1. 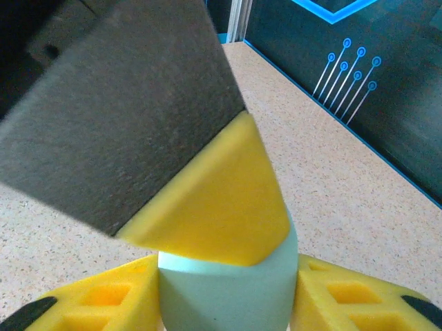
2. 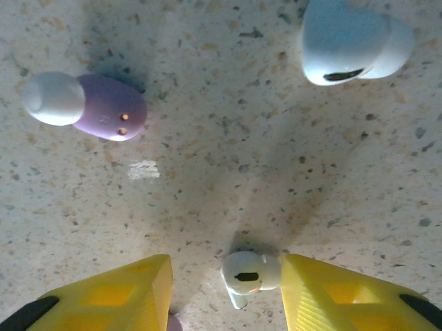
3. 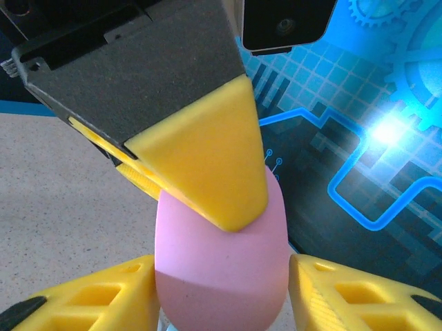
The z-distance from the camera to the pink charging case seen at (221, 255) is 8 cm.
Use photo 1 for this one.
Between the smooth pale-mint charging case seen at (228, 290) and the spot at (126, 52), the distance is 6 cm.
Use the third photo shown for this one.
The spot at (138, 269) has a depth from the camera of 8 cm.
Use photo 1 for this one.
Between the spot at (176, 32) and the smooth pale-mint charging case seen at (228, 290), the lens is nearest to the spot at (176, 32).
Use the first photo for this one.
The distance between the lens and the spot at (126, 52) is 5 cm.
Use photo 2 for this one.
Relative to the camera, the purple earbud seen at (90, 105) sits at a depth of 6 cm.
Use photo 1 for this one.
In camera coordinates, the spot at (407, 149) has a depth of 49 cm.
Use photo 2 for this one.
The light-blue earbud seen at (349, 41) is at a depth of 5 cm.
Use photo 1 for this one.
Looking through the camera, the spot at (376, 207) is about 42 cm away.
